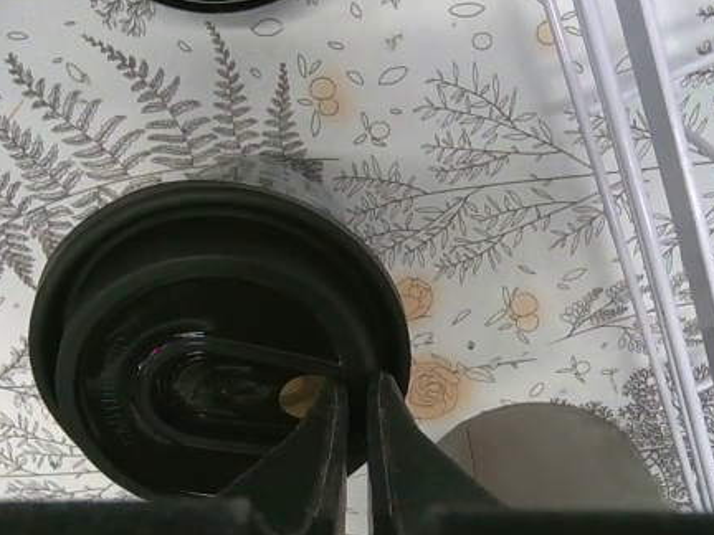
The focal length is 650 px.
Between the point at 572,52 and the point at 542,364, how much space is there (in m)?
0.117

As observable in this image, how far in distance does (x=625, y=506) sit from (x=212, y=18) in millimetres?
216

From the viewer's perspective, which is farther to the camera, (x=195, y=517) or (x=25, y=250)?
(x=25, y=250)

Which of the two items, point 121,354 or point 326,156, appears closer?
point 121,354

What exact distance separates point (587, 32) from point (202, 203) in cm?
15.0

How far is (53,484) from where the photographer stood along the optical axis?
286 mm

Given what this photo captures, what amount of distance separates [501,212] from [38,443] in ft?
0.718

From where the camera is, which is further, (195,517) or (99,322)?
(99,322)

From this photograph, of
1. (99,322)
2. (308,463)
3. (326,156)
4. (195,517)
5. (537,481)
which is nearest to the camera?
(195,517)

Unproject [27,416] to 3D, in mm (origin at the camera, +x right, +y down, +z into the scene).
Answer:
(-142, 64, 276)

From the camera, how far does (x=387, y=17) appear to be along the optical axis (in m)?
0.222

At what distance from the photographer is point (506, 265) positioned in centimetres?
24.5

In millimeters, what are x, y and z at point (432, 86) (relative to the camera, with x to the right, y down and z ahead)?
(26, -62, 228)

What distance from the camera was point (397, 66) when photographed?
0.743 ft

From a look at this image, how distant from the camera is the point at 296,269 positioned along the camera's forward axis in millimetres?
134

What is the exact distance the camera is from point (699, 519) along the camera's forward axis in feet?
0.105

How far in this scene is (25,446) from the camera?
0.280m

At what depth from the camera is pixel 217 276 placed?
132 millimetres

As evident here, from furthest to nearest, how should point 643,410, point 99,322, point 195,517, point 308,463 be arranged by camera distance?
point 643,410
point 99,322
point 308,463
point 195,517

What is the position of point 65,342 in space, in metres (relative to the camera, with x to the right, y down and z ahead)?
(-0.062, 0.016, 0.137)

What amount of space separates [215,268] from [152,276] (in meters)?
0.013

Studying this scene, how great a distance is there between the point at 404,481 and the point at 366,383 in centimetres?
5.8

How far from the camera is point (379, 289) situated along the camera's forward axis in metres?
0.145
